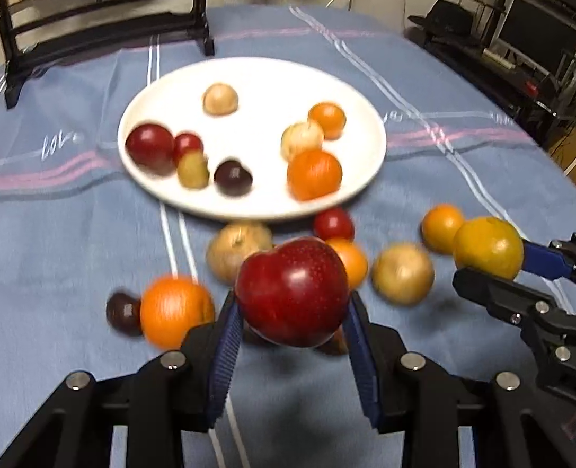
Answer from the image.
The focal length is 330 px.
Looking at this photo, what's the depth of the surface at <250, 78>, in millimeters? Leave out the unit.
365
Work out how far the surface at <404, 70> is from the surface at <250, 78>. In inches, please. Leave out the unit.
10.4
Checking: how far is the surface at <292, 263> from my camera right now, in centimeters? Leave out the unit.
10.2
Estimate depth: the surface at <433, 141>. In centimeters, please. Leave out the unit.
34.6
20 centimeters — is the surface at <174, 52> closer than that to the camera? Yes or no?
no
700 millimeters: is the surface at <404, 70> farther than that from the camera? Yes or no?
no
